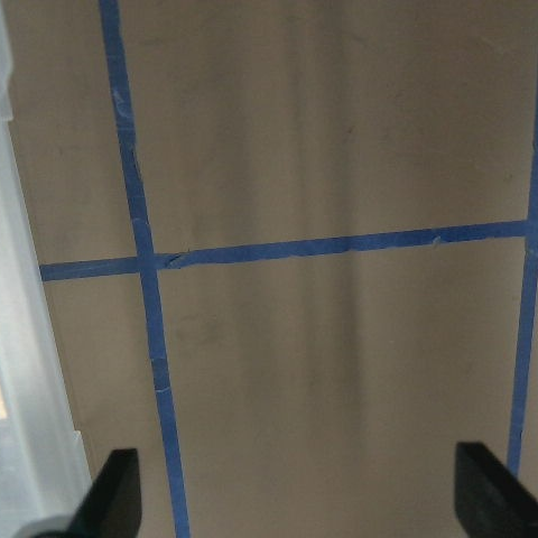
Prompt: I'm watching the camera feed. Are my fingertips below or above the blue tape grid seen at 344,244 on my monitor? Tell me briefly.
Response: The fingertips appear below the blue tape grid seen at 344,244 in the image.

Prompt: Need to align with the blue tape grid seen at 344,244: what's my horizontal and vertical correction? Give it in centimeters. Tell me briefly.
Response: Approximately 4.2 cm right and 5.5 cm up.

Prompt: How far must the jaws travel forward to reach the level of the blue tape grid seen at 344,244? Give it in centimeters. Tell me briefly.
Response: 16.1 cm ahead.

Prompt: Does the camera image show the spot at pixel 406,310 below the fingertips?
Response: No.

